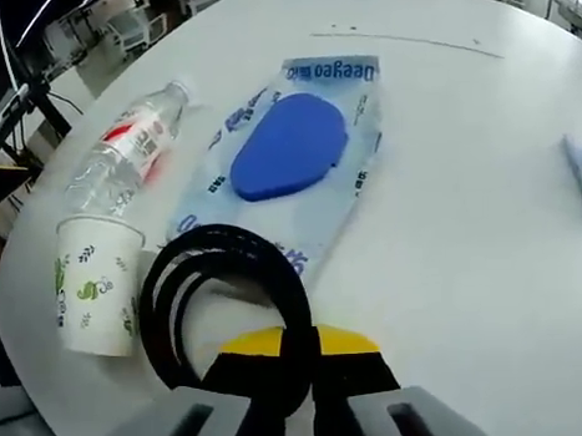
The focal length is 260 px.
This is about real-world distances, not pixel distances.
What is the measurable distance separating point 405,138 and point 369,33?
0.233m

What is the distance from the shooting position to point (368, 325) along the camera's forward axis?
0.411 ft

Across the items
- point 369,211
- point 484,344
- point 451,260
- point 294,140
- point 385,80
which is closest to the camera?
point 484,344

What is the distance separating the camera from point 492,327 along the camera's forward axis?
10.5 cm

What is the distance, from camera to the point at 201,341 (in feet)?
0.446

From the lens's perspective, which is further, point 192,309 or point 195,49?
point 195,49

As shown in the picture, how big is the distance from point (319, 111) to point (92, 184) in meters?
0.199

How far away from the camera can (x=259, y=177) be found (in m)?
0.177

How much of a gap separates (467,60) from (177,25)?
3.276 m

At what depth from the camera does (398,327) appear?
0.397ft

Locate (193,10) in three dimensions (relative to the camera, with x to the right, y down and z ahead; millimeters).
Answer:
(-1025, -2140, 1958)

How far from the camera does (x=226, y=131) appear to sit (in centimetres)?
21.5

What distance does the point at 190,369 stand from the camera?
0.417 feet

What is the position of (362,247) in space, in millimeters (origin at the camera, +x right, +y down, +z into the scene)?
(41, 17, 148)

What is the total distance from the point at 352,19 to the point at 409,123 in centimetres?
29.1

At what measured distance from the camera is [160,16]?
2060 mm

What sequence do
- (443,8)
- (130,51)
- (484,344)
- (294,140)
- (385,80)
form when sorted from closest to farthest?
1. (484,344)
2. (294,140)
3. (385,80)
4. (443,8)
5. (130,51)

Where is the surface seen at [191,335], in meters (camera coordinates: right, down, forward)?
(-0.060, 0.071, 0.138)

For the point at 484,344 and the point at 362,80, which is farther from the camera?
the point at 362,80

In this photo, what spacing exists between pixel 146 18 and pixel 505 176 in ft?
11.357

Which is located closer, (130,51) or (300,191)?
(300,191)

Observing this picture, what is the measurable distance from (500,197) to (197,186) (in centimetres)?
22.3

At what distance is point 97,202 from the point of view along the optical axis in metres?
0.181
